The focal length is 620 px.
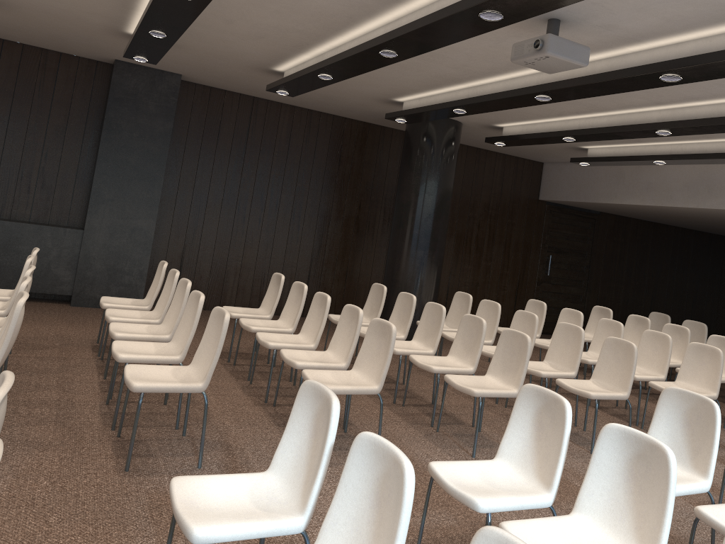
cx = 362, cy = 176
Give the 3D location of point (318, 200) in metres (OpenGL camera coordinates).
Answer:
(-0.67, -0.37, -9.58)

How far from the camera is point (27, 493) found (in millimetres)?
3103

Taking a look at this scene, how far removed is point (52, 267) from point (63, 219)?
67 centimetres

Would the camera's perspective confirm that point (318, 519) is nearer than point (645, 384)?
Yes

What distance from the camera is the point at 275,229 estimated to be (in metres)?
9.27

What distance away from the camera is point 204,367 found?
13.0 ft

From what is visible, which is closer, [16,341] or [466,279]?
[16,341]

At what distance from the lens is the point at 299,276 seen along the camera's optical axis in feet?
31.0

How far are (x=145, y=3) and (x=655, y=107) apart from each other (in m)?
4.96

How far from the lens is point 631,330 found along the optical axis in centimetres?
830

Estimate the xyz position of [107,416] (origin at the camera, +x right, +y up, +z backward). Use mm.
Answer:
(-1757, -1656, -4271)

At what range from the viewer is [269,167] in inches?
363

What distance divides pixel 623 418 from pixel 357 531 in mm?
5253

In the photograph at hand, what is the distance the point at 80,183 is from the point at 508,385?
6.01 m

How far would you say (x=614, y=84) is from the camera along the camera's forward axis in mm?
4797

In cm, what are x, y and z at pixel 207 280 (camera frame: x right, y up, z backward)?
(-220, -149, -884)

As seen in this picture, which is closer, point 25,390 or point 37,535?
point 37,535

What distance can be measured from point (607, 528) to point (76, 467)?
9.06ft

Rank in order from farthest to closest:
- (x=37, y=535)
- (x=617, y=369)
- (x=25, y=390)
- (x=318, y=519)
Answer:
1. (x=617, y=369)
2. (x=25, y=390)
3. (x=318, y=519)
4. (x=37, y=535)

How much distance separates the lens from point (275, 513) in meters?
2.33

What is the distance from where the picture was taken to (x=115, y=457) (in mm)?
3652

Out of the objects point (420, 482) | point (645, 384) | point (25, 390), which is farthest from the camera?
point (645, 384)

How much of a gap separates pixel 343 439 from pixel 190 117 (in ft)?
18.1
